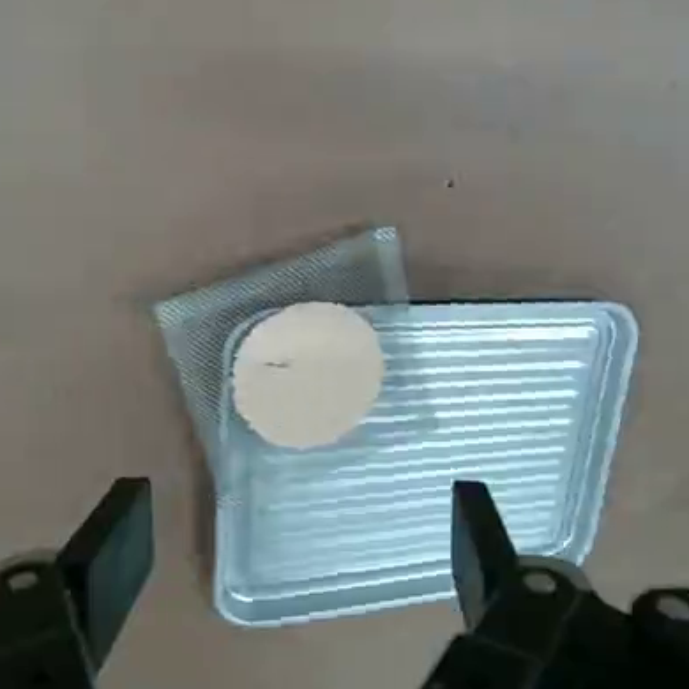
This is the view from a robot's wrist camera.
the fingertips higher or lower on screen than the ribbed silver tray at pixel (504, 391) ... Lower.
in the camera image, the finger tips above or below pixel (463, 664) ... Above.
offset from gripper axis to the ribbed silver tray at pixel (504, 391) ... 4.1 in to the right / 2.0 in down.
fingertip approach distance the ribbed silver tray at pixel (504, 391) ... 10.3 in.
